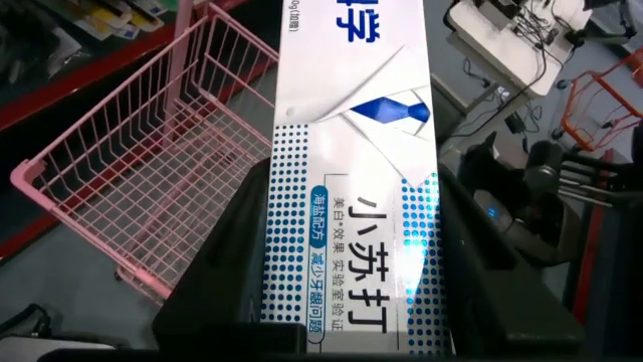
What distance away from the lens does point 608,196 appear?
1.232 meters

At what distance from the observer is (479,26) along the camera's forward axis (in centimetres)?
105.5

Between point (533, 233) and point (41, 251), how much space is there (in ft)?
6.199

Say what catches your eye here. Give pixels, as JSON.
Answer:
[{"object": "long toothpaste box", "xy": [351, 151]}]

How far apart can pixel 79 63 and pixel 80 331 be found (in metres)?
0.781

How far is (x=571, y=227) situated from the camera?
61.27 inches

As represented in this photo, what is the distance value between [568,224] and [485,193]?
514 mm

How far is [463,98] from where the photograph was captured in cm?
210.2

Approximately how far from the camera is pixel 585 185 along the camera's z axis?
127.5cm

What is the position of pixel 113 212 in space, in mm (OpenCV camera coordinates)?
(-696, 107, 1149)

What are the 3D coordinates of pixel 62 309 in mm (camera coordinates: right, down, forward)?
(-765, 389, 1015)

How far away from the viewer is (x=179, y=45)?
2.145 feet

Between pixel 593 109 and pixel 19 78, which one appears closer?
pixel 19 78

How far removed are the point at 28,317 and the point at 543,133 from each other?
8.945 feet

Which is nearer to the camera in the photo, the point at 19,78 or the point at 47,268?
the point at 19,78

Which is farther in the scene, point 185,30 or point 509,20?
point 509,20

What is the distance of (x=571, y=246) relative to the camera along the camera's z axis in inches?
59.34

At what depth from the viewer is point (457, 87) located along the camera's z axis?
83.32 inches
